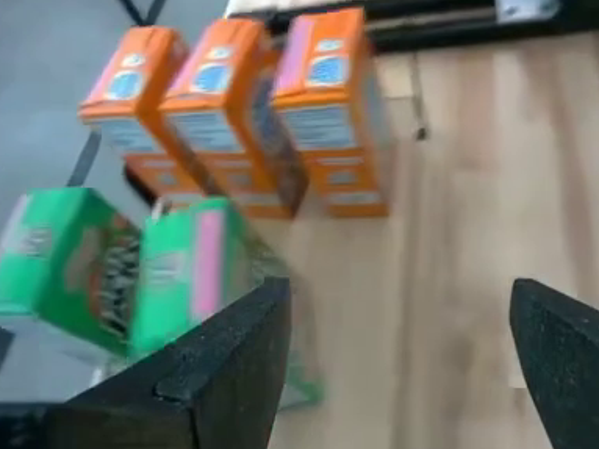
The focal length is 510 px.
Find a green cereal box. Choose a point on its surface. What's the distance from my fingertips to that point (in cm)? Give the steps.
Where the fingertips would meet: at (403, 299), depth ~ 11.0 cm
Green cereal box: at (58, 282), depth ~ 25.0 cm
Forward = object depth - fingertip depth = 25.0 - 11.0 = 14.0 cm
Right of the fingertips ~ -15.8 cm
Down from the fingertips ~ 1.6 cm
Straight-line distance = sqrt(forward**2 + right**2 + down**2) = sqrt(14.0**2 + (-15.8)**2 + 1.6**2) = 21.2 cm
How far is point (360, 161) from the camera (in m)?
0.303
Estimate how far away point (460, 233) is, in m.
0.388
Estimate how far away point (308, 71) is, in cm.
27.4
